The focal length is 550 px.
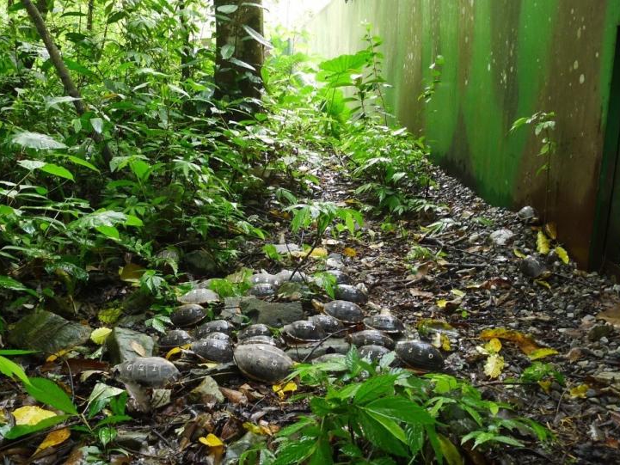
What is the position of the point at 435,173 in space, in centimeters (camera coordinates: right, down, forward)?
(136, -64, 604)

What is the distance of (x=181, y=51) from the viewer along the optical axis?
498cm

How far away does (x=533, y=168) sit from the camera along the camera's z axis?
402 centimetres

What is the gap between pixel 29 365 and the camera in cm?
250

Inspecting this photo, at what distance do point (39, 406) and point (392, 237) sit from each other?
9.94ft

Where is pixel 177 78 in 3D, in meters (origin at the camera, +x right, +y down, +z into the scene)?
(-1.28, -1.48, 5.25)

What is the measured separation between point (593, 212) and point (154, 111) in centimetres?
301

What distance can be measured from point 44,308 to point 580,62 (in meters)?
3.42

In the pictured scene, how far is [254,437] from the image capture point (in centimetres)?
203

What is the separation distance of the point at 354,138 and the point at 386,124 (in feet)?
5.50

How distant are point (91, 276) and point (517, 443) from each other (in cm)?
253

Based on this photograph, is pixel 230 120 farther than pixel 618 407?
Yes

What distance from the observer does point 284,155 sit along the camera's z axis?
5.50m

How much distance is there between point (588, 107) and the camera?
329cm

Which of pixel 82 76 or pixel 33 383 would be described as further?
pixel 82 76

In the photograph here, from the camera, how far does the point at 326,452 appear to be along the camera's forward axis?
154 centimetres

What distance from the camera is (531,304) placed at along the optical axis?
3.26m

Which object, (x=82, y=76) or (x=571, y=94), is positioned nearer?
(x=571, y=94)

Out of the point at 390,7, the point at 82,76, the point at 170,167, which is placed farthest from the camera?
the point at 390,7

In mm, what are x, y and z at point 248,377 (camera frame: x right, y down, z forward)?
(-276, 646, 2435)

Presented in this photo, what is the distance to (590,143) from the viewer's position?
3.27 meters

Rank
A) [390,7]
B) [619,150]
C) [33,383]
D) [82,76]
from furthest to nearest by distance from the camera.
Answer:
1. [390,7]
2. [82,76]
3. [619,150]
4. [33,383]

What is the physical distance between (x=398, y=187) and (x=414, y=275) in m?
1.81
